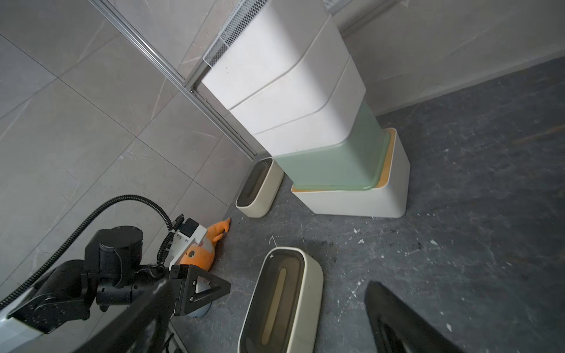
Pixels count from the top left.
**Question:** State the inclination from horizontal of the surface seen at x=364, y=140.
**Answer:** around 90°

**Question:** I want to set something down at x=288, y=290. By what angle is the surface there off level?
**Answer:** around 5°

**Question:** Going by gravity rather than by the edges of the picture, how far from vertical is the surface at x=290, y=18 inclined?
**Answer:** around 1°

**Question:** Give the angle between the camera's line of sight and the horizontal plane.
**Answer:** around 31°

